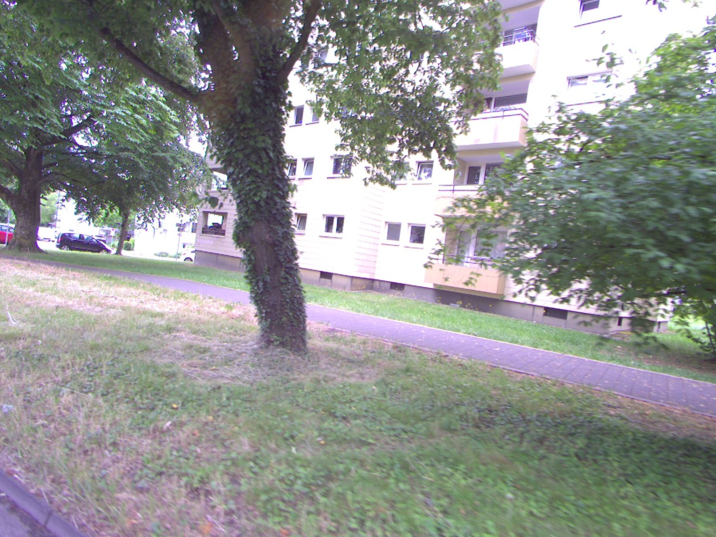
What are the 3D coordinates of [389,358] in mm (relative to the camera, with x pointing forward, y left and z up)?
(6472, -457, -1270)

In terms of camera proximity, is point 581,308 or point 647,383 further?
point 647,383

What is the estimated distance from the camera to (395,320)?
1090 centimetres

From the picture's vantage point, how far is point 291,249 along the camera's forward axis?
17.4ft

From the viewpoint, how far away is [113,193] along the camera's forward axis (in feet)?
75.6

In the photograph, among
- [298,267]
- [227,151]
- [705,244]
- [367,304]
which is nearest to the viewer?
[705,244]

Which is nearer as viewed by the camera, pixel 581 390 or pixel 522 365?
pixel 581 390

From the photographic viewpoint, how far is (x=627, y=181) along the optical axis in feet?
9.44

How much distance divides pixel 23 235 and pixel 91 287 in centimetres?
1481

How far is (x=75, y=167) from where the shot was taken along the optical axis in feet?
68.3

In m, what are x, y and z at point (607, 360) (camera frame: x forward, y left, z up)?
(8.45, -4.77, -1.70)

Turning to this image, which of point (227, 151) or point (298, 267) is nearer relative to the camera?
point (227, 151)

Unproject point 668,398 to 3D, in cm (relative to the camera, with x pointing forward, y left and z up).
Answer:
(592, -417, -168)

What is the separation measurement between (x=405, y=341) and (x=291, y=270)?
331 centimetres

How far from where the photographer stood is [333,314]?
421 inches

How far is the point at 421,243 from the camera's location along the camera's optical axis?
2056 cm

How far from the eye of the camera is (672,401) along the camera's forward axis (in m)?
5.88

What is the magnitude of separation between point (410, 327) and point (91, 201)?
867 inches

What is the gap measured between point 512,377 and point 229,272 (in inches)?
733

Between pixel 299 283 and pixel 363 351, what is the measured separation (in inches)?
75.6

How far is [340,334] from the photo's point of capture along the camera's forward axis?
8111 millimetres

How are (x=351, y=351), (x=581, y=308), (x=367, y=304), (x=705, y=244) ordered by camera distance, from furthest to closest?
(x=367, y=304) > (x=351, y=351) > (x=581, y=308) > (x=705, y=244)

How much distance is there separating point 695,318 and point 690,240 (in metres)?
2.93
